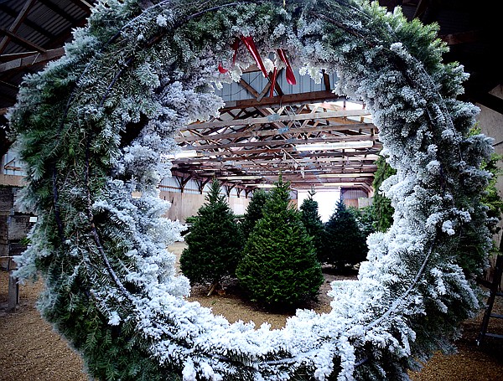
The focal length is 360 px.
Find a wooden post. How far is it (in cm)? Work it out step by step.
Pixel: (12, 292)
Edges: (11, 271), (13, 311)
Apparent span = sqrt((13 - 11)^2 + (311 - 271)^2) = 40 px
True span ≈ 50.0 cm
Depth = focal length * true span / apparent span = 360 * 50.0 / 40 = 450.0 cm
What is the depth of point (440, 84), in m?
1.86
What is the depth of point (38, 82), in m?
1.68
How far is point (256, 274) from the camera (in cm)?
478.9
